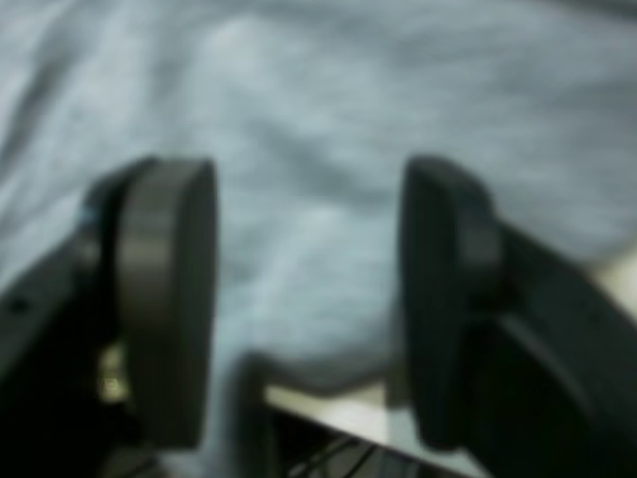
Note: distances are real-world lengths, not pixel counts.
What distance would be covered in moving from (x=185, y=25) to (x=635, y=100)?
11.1 centimetres

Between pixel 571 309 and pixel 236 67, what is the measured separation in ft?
0.39

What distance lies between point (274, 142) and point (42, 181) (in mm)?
85

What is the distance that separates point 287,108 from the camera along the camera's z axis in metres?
0.17

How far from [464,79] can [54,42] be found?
125mm

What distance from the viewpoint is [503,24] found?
145 millimetres

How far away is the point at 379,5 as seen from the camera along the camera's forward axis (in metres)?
0.16

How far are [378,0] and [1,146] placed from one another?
134 mm

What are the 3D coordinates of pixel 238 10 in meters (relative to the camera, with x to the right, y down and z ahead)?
(-0.020, -0.057, 0.174)

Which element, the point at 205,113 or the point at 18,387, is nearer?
the point at 18,387

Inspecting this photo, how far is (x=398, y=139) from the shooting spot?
15.7cm

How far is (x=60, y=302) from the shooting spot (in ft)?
0.27

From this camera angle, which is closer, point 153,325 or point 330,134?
point 153,325

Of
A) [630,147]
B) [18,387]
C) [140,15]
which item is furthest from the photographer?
[140,15]

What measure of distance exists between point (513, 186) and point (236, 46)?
0.254 feet

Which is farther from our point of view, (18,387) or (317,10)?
(317,10)

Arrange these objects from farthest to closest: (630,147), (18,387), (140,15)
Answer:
(140,15) → (630,147) → (18,387)

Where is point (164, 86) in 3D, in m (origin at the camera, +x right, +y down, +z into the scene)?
(-0.042, -0.041, 0.187)

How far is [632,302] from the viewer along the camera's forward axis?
14.1 cm

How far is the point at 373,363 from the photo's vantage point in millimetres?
162

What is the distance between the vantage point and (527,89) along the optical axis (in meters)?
0.14

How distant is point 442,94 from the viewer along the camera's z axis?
0.15 meters

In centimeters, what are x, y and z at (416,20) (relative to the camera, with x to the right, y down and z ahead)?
(2.1, -4.8, 15.3)
